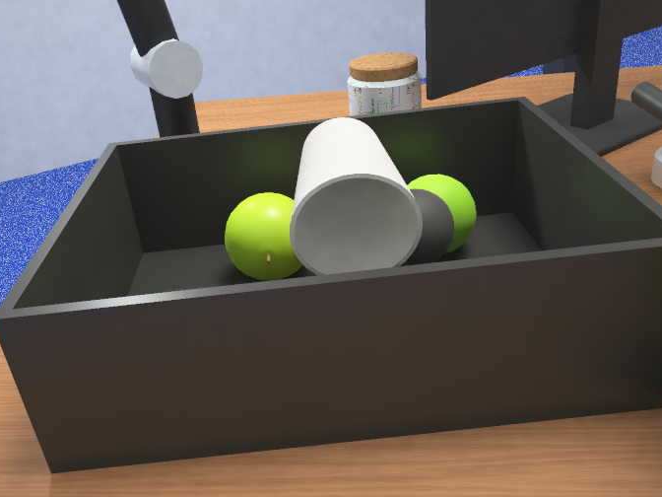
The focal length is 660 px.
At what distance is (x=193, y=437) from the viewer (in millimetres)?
412

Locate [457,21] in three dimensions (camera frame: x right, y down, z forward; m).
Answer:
(0.132, -0.237, 0.695)

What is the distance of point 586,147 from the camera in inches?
20.03

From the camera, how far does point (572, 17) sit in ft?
2.635

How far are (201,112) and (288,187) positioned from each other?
0.532 metres

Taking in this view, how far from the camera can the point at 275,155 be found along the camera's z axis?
0.634 meters

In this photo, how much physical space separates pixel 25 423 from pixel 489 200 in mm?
467

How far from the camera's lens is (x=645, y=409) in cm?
42.8

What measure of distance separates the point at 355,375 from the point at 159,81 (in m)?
0.436

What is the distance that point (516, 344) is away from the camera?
0.396 metres

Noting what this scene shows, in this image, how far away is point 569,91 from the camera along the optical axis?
1.040m

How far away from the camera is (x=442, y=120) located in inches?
24.86

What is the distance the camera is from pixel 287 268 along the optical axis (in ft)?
1.885

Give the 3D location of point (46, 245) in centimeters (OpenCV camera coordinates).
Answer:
(-19.2, -0.2, 43.9)

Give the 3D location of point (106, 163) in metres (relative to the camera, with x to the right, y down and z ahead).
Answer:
(-0.200, -0.076, 0.581)

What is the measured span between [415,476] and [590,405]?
0.123 metres

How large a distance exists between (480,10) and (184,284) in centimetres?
42.3

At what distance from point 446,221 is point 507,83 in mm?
725
